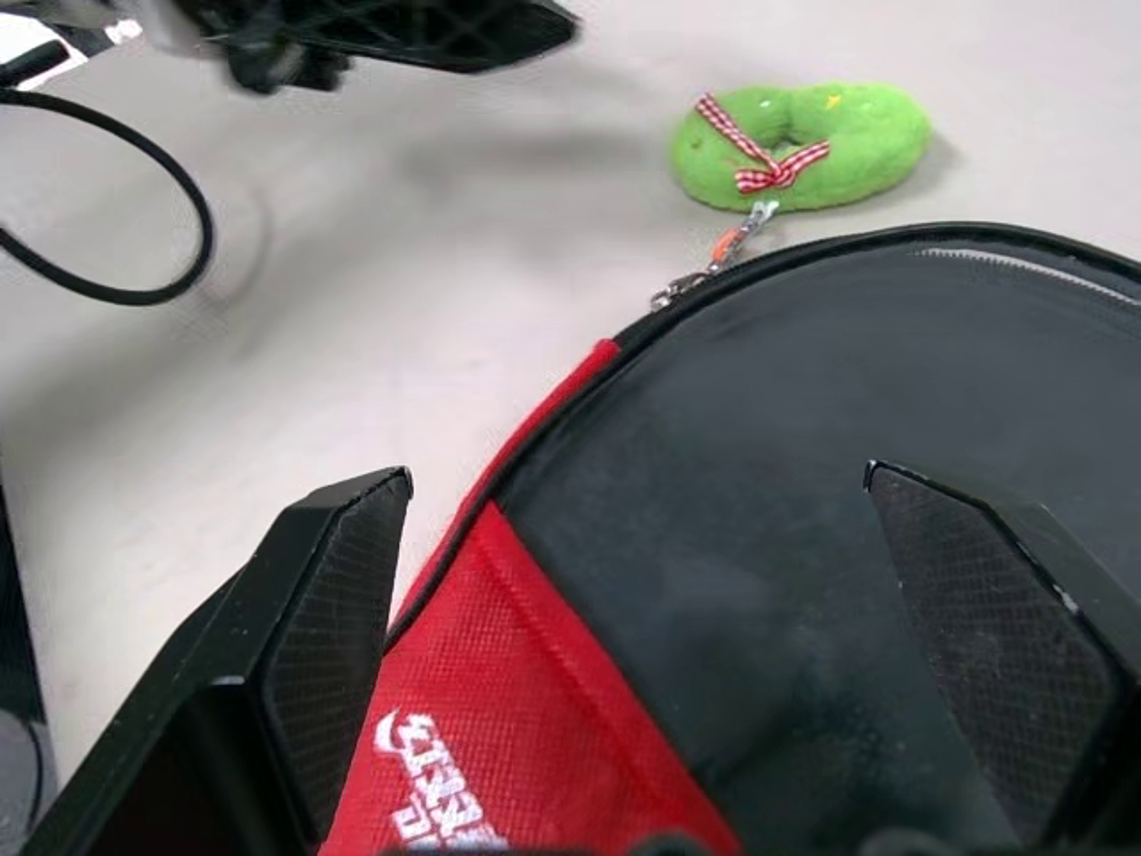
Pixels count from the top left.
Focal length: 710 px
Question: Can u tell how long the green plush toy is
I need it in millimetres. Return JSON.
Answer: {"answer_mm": 82}

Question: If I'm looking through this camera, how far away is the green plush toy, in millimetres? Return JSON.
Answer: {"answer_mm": 231}

